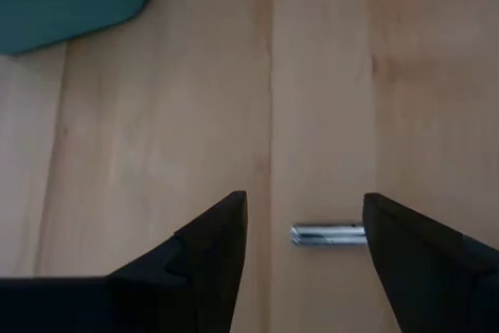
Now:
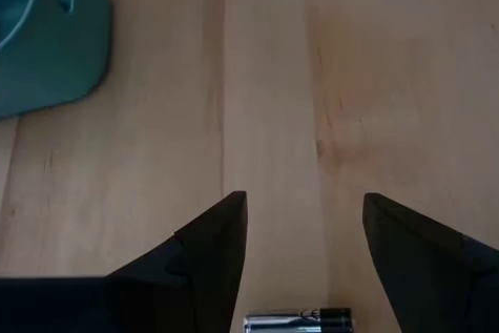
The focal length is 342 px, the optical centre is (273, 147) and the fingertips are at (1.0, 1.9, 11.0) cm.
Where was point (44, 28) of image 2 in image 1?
out of view
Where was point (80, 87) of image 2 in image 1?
[125, 8]
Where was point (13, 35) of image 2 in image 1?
out of view
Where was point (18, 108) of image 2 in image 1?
[66, 33]
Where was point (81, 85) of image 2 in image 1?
[128, 5]
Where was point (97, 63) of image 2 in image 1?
out of view
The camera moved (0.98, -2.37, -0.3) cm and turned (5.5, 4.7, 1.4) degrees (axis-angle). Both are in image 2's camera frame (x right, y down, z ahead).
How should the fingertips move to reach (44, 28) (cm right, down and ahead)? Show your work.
Match in image 1: out of view, so can't triangulate
Estimated depth ~ 15.9 cm
Right of the camera ~ -10.8 cm
Down from the camera ~ -5.6 cm
Offset = (right, down, depth) - fingertips = (-10.8, -5.6, 15.9) - (1.0, 1.9, 11.0) = (-11.8, -7.5, 4.9) cm
Between the fingers? no
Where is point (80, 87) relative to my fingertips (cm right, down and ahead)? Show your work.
Match in image 1: (125, 8)
Lens distortion: small
Without the rotation = (125, 8) rotated by (-5.5, -4.7, -1.4) degrees = (93, 44)
Parallax in y = 44 - 87 = -43 px
Pixels from centre = 44 - 147 = -103 px
Depth = (focal length * move down - pixels from centre * move ahead) / parallax = (342 * (-2.37) - (-103) * (-0.3)) / (-43) = (-810.54 - 30.9) / (-43) = -841.44 / (-43) = 19.6 cm
Right of the camera ~ -11.2 cm
Down from the camera ~ -3.5 cm
Offset = (right, down, depth) - fingertips = (-11.2, -3.5, 19.6) - (1.0, 1.9, 11.0) = (-12.2, -5.4, 8.6) cm
Between the fingers? no
